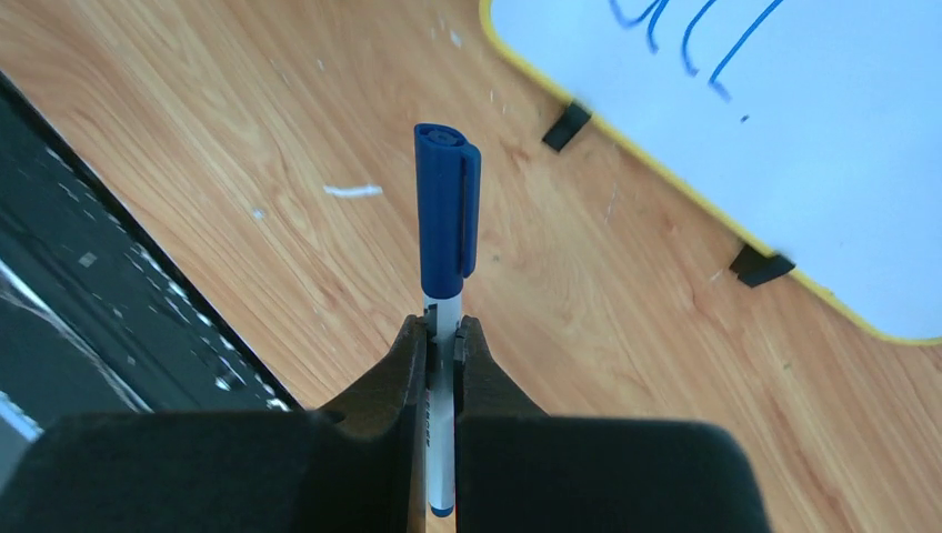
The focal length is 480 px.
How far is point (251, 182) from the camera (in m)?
0.276
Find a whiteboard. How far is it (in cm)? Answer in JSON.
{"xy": [770, 97], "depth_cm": 21.9}
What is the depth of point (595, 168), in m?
0.298
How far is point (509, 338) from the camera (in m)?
0.311
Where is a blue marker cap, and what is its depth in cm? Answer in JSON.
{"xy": [446, 154], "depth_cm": 9.7}
